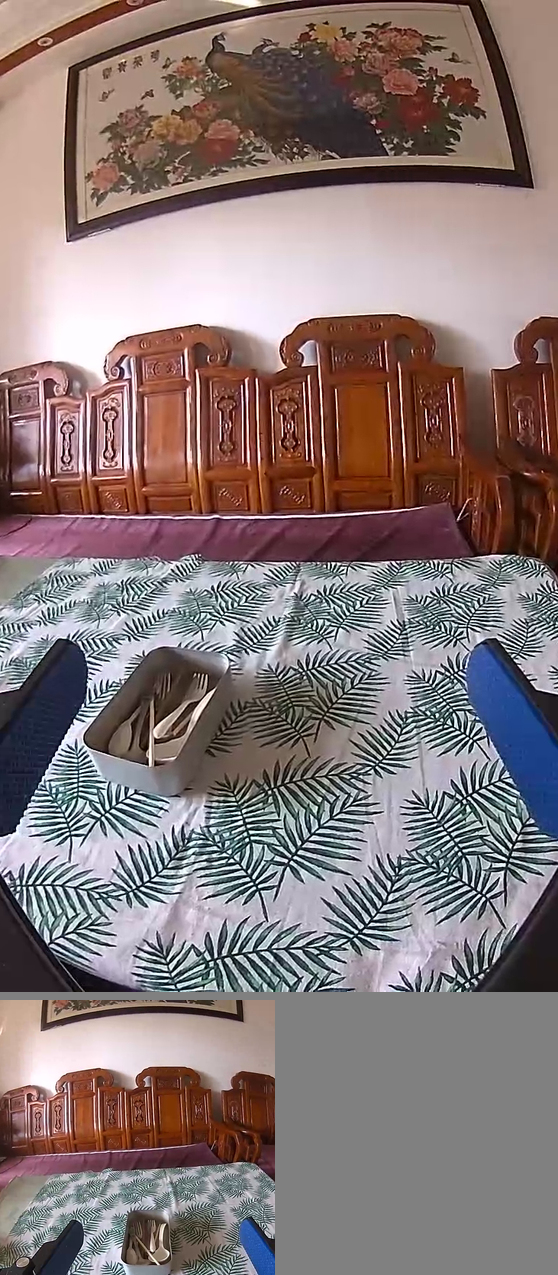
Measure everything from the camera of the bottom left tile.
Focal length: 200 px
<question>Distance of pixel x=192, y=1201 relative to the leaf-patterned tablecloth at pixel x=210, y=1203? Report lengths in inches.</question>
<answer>About 3 in.</answer>
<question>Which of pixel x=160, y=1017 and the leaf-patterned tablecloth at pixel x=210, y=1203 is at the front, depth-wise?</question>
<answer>The leaf-patterned tablecloth at pixel x=210, y=1203.</answer>
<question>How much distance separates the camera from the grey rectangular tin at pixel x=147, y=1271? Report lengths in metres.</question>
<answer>About 0.37 m.</answer>
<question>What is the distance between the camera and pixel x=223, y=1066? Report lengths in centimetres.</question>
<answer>About 149 cm.</answer>
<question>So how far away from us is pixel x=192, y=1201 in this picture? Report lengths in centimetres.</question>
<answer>About 67 cm.</answer>
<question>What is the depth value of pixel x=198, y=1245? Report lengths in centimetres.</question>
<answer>About 46 cm.</answer>
